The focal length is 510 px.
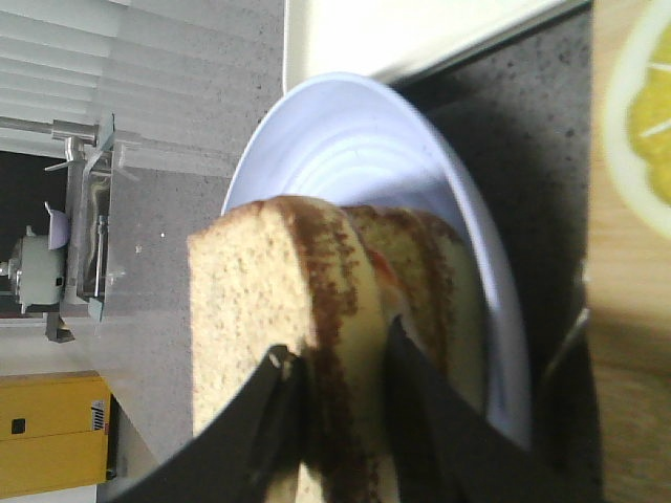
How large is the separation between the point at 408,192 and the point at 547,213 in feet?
0.158

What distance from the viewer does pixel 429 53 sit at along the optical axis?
170mm

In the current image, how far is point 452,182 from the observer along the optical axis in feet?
0.443

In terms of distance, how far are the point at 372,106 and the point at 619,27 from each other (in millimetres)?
99

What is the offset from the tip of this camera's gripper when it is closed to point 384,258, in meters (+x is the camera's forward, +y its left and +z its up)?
(0.017, -0.011, 0.027)

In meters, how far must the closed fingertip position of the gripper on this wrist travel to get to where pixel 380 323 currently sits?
0.018

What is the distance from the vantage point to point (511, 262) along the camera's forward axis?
0.153m

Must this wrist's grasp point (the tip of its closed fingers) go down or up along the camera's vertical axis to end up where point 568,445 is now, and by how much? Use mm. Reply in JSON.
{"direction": "down", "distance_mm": 21}

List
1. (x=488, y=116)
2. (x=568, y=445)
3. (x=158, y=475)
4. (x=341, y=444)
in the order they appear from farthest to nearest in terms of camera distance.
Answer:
1. (x=488, y=116)
2. (x=568, y=445)
3. (x=341, y=444)
4. (x=158, y=475)

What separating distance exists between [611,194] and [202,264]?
0.124 metres

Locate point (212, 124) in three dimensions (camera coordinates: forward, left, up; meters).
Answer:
(0.419, 0.103, 0.095)

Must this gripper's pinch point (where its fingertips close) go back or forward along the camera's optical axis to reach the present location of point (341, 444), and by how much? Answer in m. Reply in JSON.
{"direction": "back", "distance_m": 0.017}

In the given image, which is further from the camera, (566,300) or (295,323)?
(566,300)

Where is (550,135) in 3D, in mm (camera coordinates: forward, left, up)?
(143, -58, 29)

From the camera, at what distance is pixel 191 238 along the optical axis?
0.183 metres

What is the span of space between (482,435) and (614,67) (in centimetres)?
6.4

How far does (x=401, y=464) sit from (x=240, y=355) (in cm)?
5.7

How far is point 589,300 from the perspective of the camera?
91mm

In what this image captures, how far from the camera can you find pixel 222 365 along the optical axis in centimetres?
15.2

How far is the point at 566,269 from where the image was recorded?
13.8 cm

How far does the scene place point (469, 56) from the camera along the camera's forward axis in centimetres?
16.2

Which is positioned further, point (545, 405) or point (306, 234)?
point (545, 405)

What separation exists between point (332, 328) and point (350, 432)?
0.020m

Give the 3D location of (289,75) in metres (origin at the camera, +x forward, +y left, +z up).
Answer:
(0.252, 0.024, 0.081)

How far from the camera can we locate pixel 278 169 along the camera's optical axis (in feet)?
0.801

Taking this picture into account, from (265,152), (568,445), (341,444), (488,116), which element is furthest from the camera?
(265,152)

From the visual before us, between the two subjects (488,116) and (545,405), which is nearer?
(545,405)
